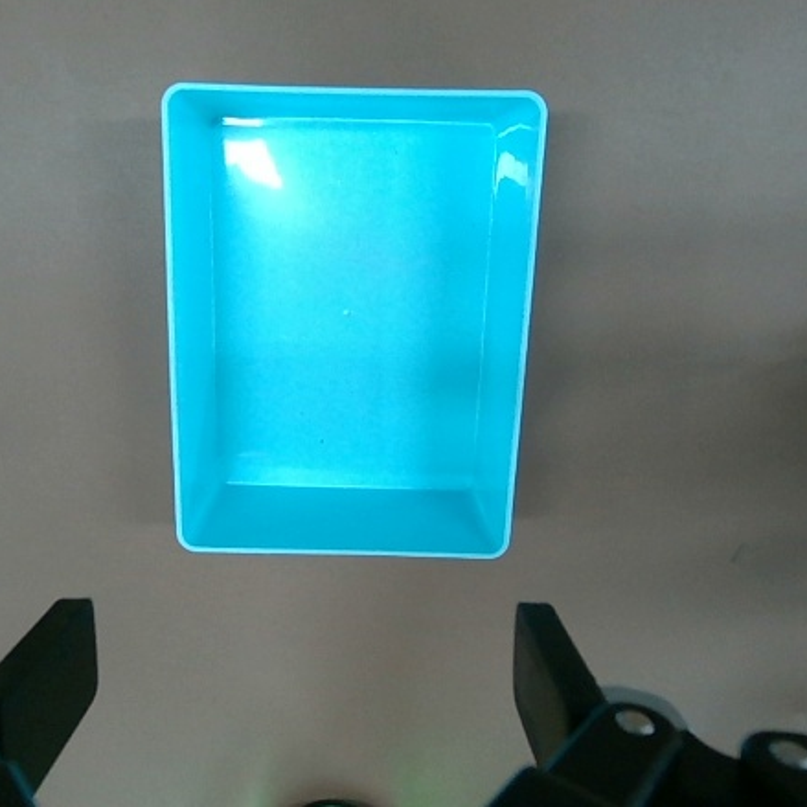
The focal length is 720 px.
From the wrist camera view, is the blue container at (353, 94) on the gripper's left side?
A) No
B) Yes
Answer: A) No
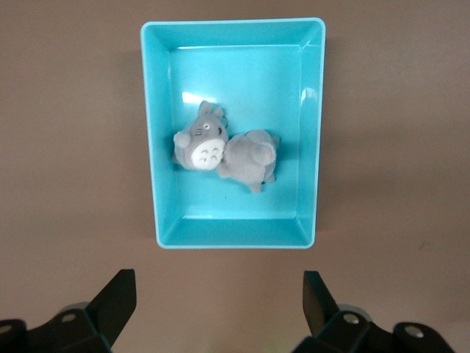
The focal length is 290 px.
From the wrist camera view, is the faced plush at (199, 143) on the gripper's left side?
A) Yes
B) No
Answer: A) Yes
